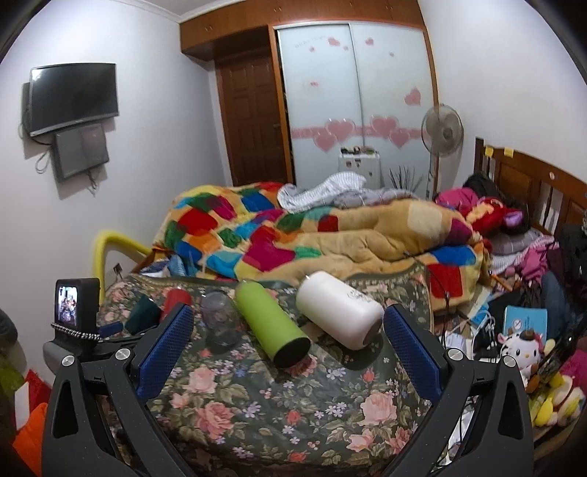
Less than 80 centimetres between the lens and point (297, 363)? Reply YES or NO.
YES.
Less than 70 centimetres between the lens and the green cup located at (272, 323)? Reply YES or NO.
YES.
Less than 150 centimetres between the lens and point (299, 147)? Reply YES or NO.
NO.
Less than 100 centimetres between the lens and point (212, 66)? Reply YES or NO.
NO.
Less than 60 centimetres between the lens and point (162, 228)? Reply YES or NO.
NO.
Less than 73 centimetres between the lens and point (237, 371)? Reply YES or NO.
YES.
